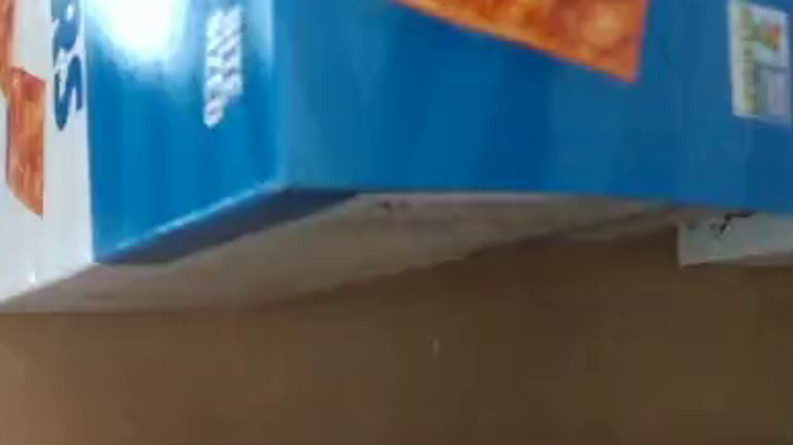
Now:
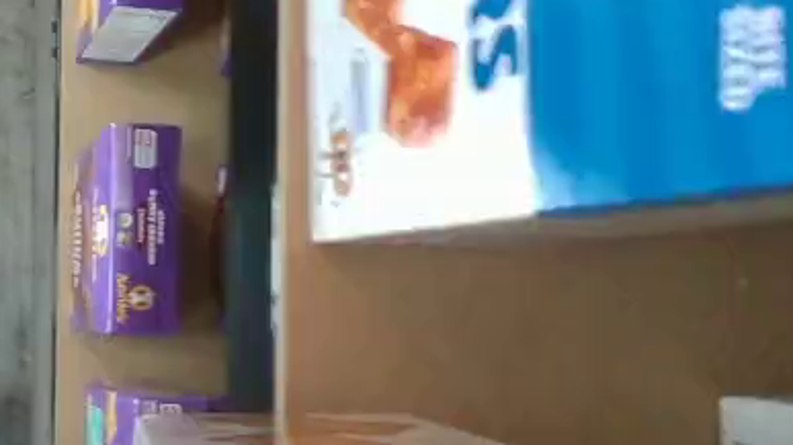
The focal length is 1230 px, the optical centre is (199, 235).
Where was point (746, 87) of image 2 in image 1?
[219, 98]
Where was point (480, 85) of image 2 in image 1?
[60, 123]
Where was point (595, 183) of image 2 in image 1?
[132, 221]
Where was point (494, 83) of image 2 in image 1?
[68, 119]
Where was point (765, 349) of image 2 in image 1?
[461, 414]
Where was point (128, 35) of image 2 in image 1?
out of view
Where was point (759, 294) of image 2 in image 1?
[453, 357]
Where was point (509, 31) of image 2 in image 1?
[76, 62]
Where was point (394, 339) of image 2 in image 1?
[65, 415]
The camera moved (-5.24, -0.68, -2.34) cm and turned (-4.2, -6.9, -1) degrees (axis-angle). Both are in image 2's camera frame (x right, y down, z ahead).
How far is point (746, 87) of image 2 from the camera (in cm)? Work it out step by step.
Match in image 1: (219, 98)
Lens distortion: small
With the camera's turn undone = (219, 98) rotated by (4.2, 6.9, 1) degrees = (373, 6)
Disparity in x = 373 - 746 = -373 px
Pixels from centre = 373 - 199 = 174 px
Depth = (focal length * move right - pixels from centre * move ahead) / disparity = (1230 * (-5.24) - 174 * (-2.34)) / (-373) = (-6445.2 - (-407.16)) / (-373) = -6038.04 / (-373) = 16.2 cm
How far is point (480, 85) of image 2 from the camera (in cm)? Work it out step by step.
Match in image 1: (60, 123)
Lens distortion: small
With the camera's turn undone = (60, 123) rotated by (4.2, 6.9, 1) degrees = (211, 31)
Disparity in x = 211 - 480 = -269 px
Pixels from centre = 211 - 199 = 12 px
Depth = (focal length * move right - pixels from centre * move ahead) / disparity = (1230 * (-5.24) - 12 * (-2.34)) / (-269) = (-6445.2 - (-28.08)) / (-269) = -6417.12 / (-269) = 23.9 cm
